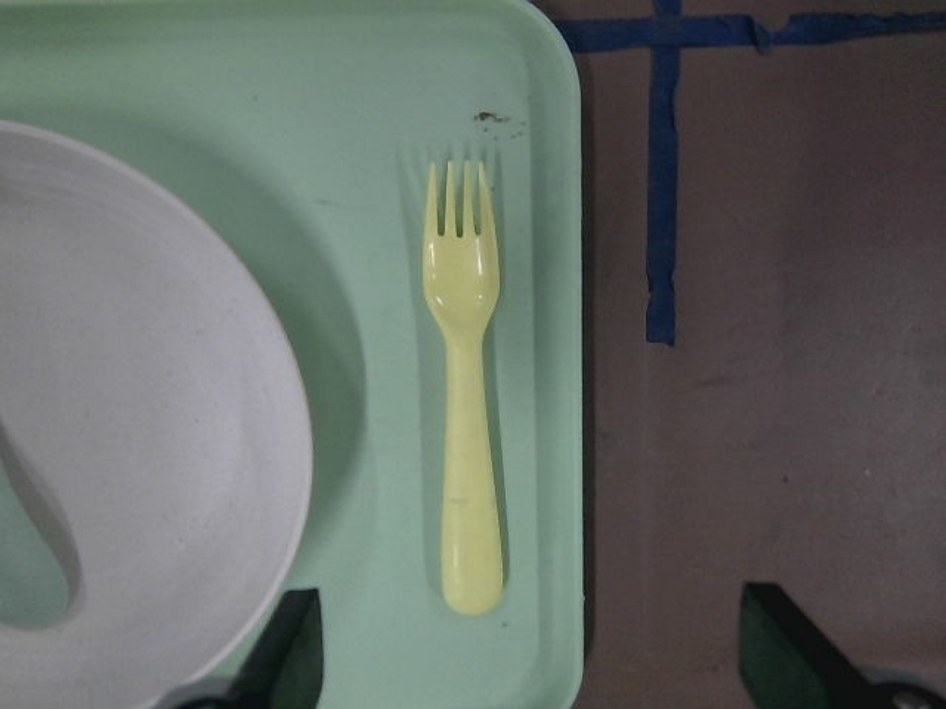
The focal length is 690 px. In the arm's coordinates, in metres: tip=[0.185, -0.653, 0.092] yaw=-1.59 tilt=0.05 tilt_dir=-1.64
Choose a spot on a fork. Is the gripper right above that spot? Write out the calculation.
Fork: pixel (466, 429)
Where the gripper would land: (500, 494)
Error right in the image: about -0.011 m
Error up in the image: about 0.024 m
Image right, in the arm's axes = (cos(yaw), sin(yaw)) = (cos(-1.59), sin(-1.59)) = (-0.019, -1.000)
Image up, in the arm's axes = (-sin(yaw), cos(yaw)) = (1.000, -0.019)
Move = error right * image right + error up * image up = -0.011 * (-0.019, -1.000) + 0.024 * (1.000, -0.019) = (0.024, 0.011) m
Goal = tip + move = (0.185, -0.653) + (0.024, 0.011) = (0.209, -0.642) m
Distance to move = sqrt(0.024^2 + 0.011^2) = 0.026 m
Lined up (within 0.02 m)? 0.026 >= 0.02, so no
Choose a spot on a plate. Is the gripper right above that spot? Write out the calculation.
Plate: pixel (147, 414)
Where the gripper would land: (500, 494)
Error right in the image: about -0.120 m
Error up in the image: about 0.034 m
Image right, in the arm's axes = (cos(yaw), sin(yaw)) = (cos(-1.59), sin(-1.59)) = (-0.019, -1.000)
Image up, in the arm's axes = (-sin(yaw), cos(yaw)) = (1.000, -0.019)
Move = error right * image right + error up * image up = -0.120 * (-0.019, -1.000) + 0.034 * (1.000, -0.019) = (0.036, 0.119) m
Goal = tip + move = (0.185, -0.653) + (0.036, 0.119) = (0.221, -0.534) m
Distance to move = sqrt(0.036^2 + 0.119^2) = 0.124 m
Lined up (within 0.02 m)? 0.124 >= 0.02, so no
